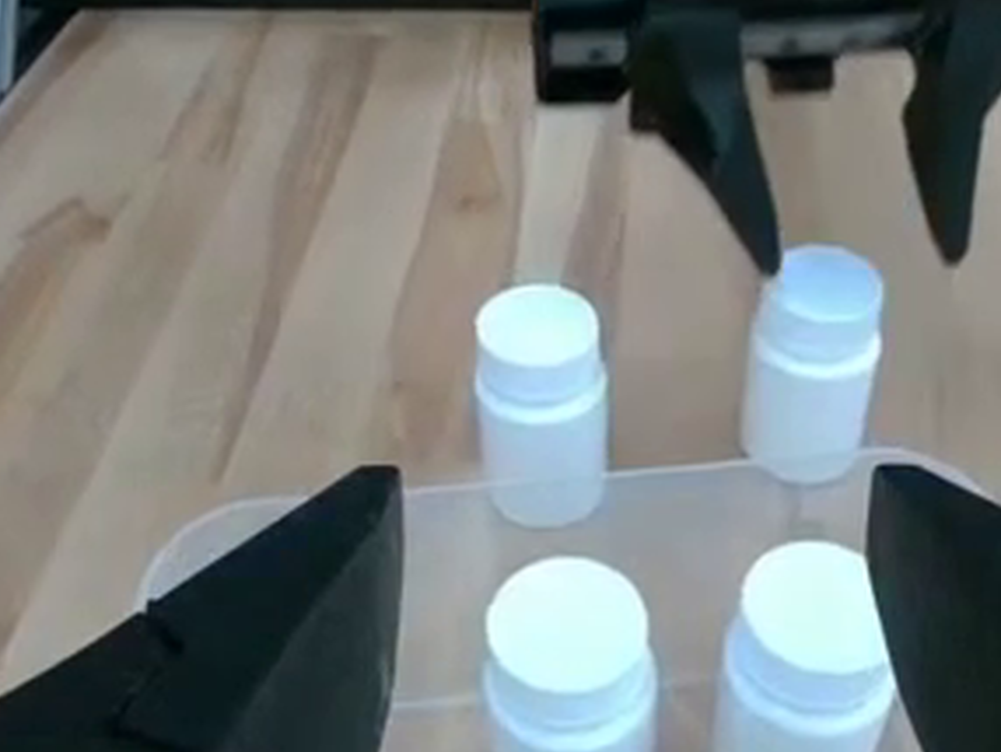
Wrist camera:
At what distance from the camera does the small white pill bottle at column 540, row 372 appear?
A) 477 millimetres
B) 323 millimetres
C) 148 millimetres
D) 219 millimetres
B)

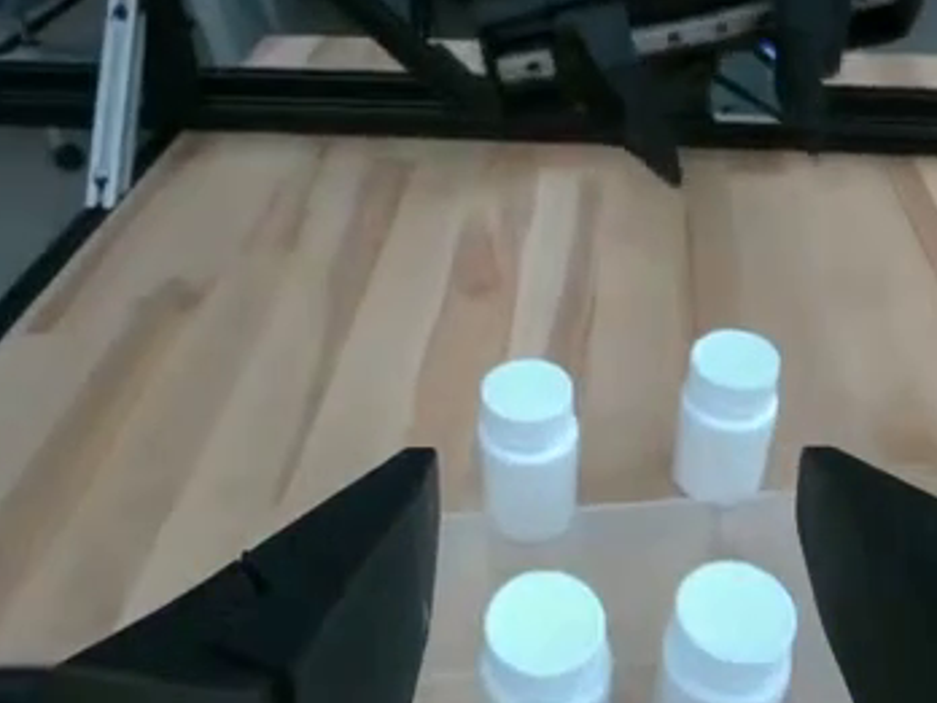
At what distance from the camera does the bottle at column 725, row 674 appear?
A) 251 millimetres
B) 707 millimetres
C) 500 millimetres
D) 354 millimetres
A)

